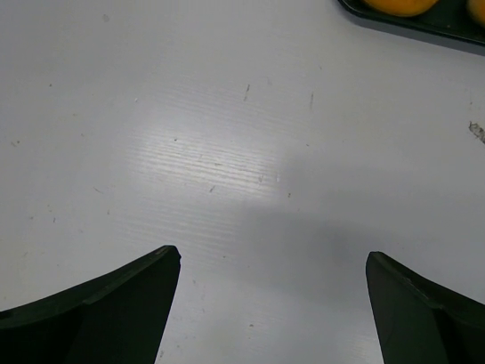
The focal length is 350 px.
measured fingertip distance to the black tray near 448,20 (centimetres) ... 32
